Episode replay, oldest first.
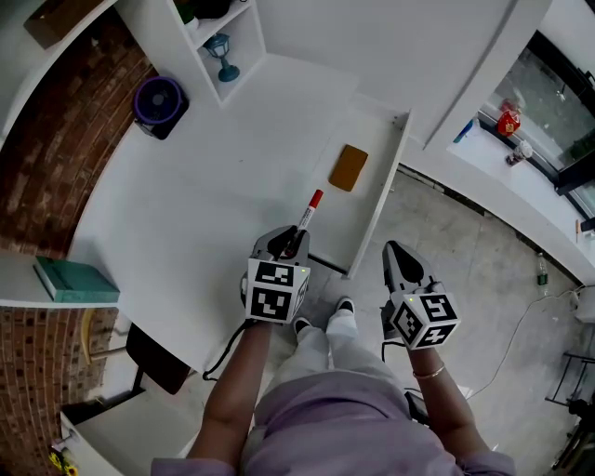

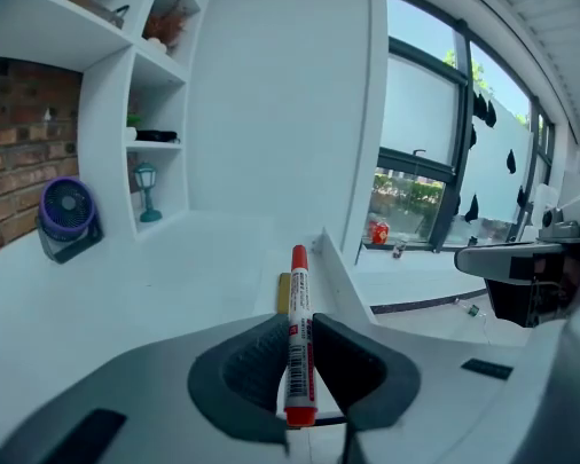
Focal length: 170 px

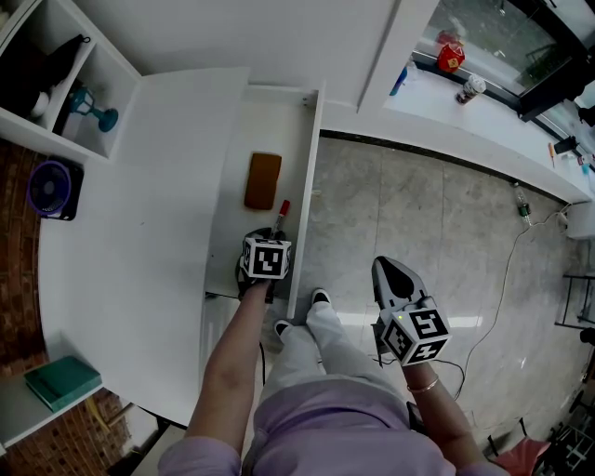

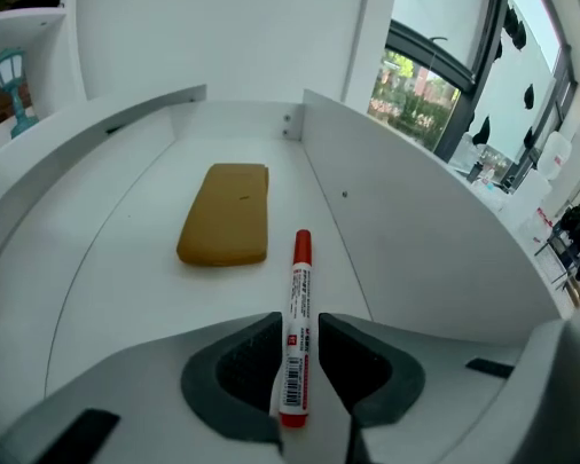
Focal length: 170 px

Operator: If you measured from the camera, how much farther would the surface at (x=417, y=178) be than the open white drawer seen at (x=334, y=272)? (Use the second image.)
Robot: 61.9 cm
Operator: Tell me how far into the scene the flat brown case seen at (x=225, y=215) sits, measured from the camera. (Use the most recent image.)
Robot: 15.6 cm
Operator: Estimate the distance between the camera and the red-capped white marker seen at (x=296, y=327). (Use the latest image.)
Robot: 11.6 cm
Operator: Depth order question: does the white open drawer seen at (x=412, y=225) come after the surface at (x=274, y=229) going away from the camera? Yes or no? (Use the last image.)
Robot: no
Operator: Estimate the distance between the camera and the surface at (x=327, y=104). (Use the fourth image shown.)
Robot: 19.4 cm
